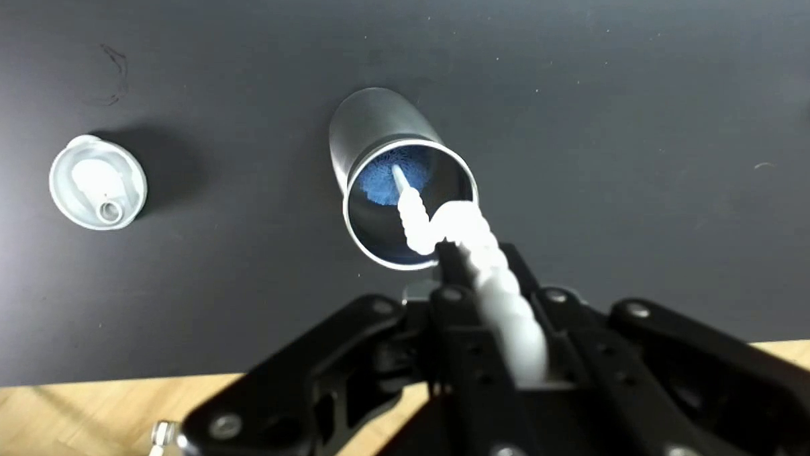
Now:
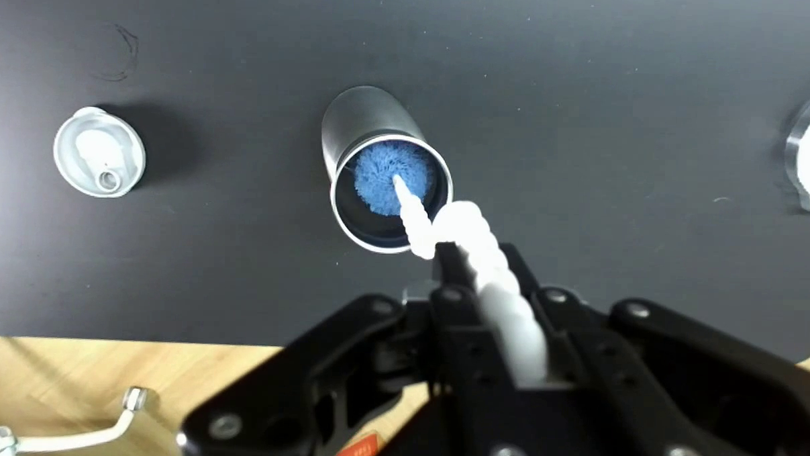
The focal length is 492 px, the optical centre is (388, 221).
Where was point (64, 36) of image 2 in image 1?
[49, 64]
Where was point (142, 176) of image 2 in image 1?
[145, 204]
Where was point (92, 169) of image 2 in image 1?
[92, 201]
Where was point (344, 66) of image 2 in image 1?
[347, 65]
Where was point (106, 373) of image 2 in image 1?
[131, 411]
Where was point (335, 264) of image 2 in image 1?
[357, 277]
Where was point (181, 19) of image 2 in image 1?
[170, 32]
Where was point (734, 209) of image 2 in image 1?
[778, 176]
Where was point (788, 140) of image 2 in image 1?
out of view
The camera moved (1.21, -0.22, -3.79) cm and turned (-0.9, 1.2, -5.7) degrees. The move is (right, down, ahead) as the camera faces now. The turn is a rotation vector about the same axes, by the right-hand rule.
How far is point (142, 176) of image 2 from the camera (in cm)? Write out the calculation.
Same point in image 1: (145, 204)
Lens distortion: small
Without the rotation = (145, 204) rotated by (0.9, -1.2, 5.7) degrees = (135, 171)
Shift in x = 135 - 142 = -7 px, too small to triangulate
Depth ~ 55.3 cm
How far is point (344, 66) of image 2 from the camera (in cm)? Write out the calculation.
Same point in image 1: (347, 65)
Lens distortion: small
Without the rotation = (347, 65) rotated by (0.9, -1.2, 5.7) degrees = (353, 52)
Shift in y = 52 - 66 = -14 px
Pixels from centre = 52 - 221 = -169 px
Depth = (focal length * move down - pixels from centre * move ahead) / shift = (492 * (-0.22) - (-169) * (-3.79)) / (-14) = (-108.24 - 640.51) / (-14) = -748.75 / (-14) = 53.5 cm
